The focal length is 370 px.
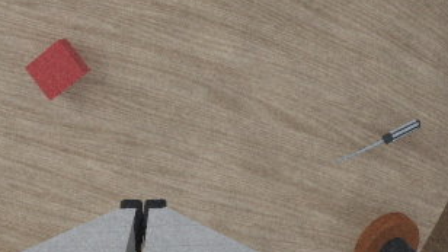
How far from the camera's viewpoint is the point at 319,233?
40.0 cm

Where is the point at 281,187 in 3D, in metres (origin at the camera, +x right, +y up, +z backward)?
(0.060, -0.062, -0.376)

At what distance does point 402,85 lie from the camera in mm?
368

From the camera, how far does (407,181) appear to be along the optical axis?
402 mm

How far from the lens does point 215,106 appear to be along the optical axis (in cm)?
34.3

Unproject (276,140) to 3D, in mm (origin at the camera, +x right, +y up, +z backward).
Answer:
(53, -14, -361)

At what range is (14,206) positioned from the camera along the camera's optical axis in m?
0.336

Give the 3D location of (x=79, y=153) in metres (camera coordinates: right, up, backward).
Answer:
(-0.139, -0.026, -0.333)

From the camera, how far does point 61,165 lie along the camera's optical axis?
334 mm

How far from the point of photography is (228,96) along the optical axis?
0.342 m

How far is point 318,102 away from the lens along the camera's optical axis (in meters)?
0.358

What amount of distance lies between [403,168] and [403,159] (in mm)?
11

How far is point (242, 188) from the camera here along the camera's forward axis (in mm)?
369
